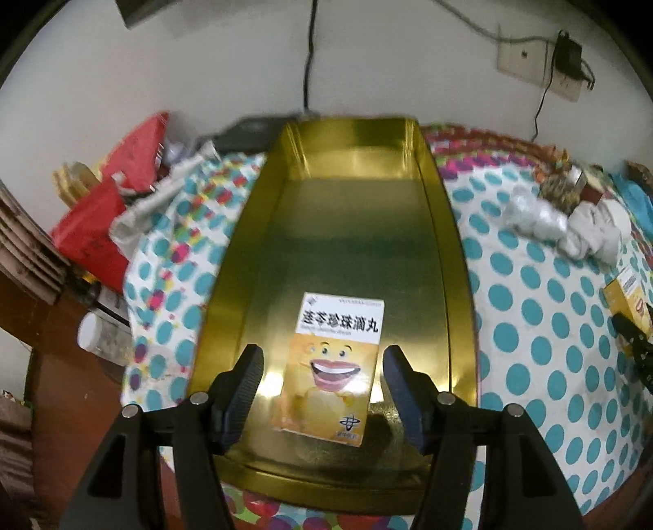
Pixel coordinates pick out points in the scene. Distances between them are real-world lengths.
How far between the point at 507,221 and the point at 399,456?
0.233m

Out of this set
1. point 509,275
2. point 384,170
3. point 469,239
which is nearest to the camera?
point 509,275

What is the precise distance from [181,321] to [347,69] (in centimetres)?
39.9

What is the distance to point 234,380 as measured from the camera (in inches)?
3.15

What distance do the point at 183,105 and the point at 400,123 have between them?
1.349 ft

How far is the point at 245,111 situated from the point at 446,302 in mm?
441

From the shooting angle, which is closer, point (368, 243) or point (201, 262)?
point (368, 243)

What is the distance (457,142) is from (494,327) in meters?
0.269

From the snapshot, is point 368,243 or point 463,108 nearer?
point 368,243

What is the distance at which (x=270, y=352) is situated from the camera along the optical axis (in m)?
0.176

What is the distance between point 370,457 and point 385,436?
1.7cm

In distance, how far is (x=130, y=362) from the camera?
0.194 meters

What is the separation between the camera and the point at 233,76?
0.976 feet

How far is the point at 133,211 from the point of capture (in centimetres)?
26.3

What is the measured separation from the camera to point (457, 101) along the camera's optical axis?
0.272 m

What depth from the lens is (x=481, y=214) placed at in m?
0.209

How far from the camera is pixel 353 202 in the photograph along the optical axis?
0.240 meters

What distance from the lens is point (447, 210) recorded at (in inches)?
6.06

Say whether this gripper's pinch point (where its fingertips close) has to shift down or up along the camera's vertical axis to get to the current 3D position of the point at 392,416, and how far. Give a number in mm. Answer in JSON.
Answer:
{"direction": "down", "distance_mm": 52}

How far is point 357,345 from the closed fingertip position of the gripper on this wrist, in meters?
0.020

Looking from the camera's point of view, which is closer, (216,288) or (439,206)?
(216,288)

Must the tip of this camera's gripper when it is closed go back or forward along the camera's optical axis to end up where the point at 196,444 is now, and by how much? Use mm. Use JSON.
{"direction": "back", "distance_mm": 81}

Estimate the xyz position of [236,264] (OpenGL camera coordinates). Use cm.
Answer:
(-6.3, 1.3, -17.8)

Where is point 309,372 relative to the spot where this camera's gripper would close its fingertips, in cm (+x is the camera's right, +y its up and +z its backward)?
(-0.7, -1.5, -0.2)

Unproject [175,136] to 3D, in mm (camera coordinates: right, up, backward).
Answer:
(-319, 315, -409)

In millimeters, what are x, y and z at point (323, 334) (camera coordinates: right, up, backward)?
(1, -30, -142)

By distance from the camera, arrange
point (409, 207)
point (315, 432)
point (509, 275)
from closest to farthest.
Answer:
point (315, 432)
point (509, 275)
point (409, 207)
